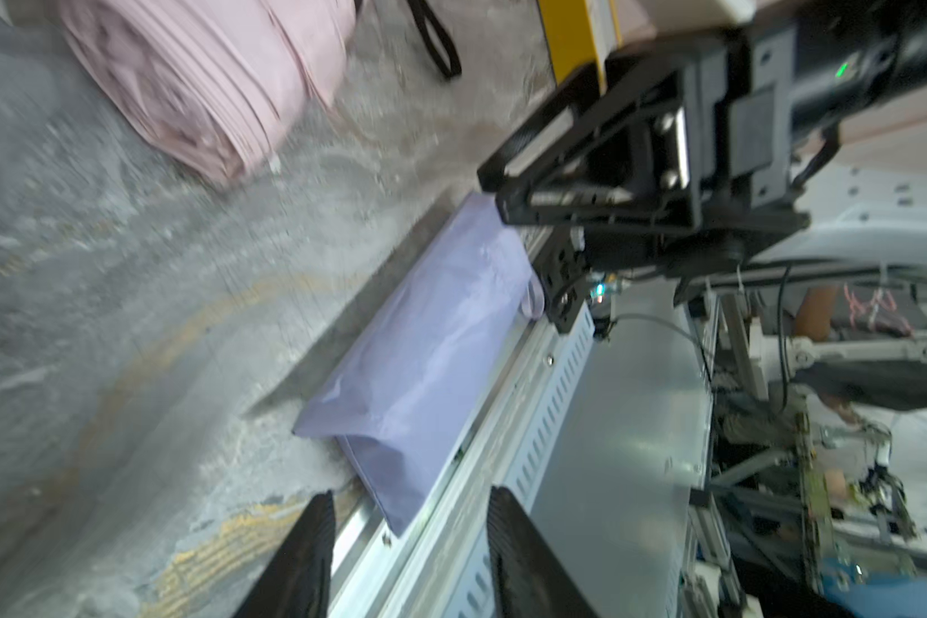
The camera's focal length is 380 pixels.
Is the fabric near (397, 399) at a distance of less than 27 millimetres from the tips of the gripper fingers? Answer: No
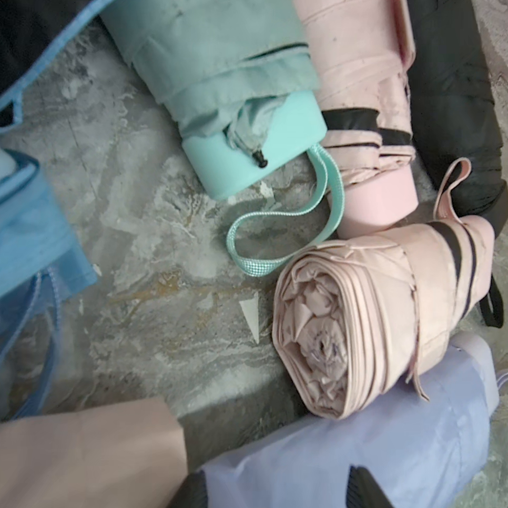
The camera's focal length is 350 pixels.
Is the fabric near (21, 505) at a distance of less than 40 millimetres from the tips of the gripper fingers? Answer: No
